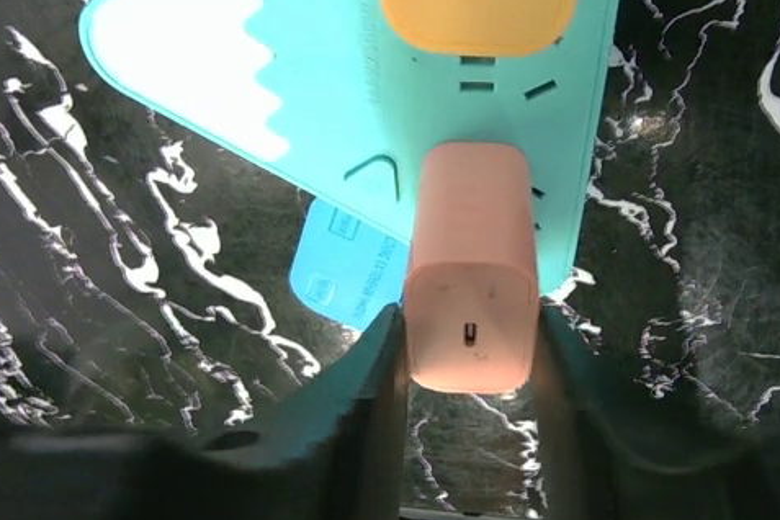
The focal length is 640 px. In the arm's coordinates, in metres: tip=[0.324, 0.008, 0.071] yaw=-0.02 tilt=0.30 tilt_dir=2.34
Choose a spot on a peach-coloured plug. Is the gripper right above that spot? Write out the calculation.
Peach-coloured plug: pixel (470, 288)
Going straight down, the gripper lands at: (471, 317)
Offset right in the image ≈ 0.003 m
Offset up in the image ≈ 0.022 m
Image right, in the arm's axes = (cos(yaw), sin(yaw)) = (cos(-0.02), sin(-0.02)) = (1.000, -0.020)
Image up, in the arm's axes = (-sin(yaw), cos(yaw)) = (0.020, 1.000)
Move = offset right × image right + offset up × image up = 0.003 × (1.000, -0.020) + 0.022 × (0.020, 1.000) = (0.003, 0.022) m
New position = tip + move = (0.324, 0.008) + (0.003, 0.022) = (0.327, 0.030) m
Distance to move = √(0.003² + 0.022²) = 0.022 m
Lined up (within 0.02 m)? 0.022 ≥ 0.02, so no
